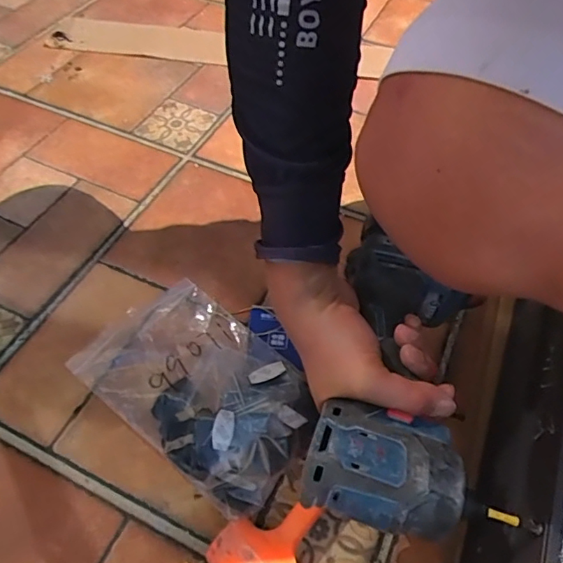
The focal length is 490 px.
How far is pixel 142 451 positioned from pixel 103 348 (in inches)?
4.02

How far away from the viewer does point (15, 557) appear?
388 mm

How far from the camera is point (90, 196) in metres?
0.615

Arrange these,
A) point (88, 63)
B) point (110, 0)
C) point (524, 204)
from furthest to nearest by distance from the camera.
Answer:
1. point (110, 0)
2. point (88, 63)
3. point (524, 204)

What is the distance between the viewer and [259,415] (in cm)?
44.3

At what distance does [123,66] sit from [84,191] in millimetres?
278

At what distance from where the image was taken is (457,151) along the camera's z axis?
163 millimetres

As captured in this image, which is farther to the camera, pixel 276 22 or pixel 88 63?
pixel 88 63

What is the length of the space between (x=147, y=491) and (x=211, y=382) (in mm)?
109

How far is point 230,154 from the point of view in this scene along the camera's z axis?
0.675 meters

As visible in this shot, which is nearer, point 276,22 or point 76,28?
point 276,22

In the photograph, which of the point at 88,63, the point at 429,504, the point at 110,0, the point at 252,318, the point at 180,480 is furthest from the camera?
the point at 110,0

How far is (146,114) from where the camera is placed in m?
0.714

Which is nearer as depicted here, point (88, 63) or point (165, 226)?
point (165, 226)

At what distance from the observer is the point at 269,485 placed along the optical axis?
0.399 metres

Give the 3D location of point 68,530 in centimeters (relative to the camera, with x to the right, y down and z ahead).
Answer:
(-17.3, 20.1, 40.0)

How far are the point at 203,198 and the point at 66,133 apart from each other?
0.230 metres

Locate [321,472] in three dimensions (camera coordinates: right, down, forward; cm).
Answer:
(2.4, 11.2, 29.0)

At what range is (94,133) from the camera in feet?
2.240

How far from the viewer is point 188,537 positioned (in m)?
0.400

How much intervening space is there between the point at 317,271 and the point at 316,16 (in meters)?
0.154

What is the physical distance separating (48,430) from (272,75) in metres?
0.363

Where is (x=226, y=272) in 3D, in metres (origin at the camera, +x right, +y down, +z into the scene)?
(-0.061, -0.010, 0.552)
